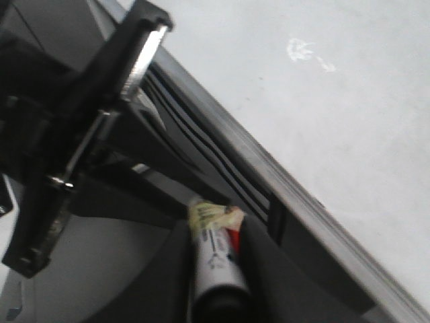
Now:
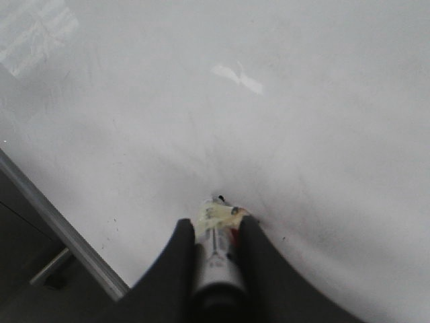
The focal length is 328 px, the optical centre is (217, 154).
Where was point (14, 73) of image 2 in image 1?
out of view
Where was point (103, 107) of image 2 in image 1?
out of view
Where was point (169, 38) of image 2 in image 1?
out of view
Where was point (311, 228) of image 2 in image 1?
out of view
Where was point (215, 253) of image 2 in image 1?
moved
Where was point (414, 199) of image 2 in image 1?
out of view
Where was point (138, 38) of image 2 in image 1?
out of view
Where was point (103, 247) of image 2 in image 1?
[238, 108]
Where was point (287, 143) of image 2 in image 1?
out of view
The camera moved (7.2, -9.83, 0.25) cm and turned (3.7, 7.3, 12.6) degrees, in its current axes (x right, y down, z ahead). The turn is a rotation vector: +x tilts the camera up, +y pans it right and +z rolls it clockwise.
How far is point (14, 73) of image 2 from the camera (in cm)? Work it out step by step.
Same point in image 1: out of view, so can't triangulate
Depth by eye ≈ 34.3 cm
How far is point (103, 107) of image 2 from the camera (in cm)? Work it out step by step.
Same point in image 1: out of view, so can't triangulate
Depth by eye ≈ 26.0 cm
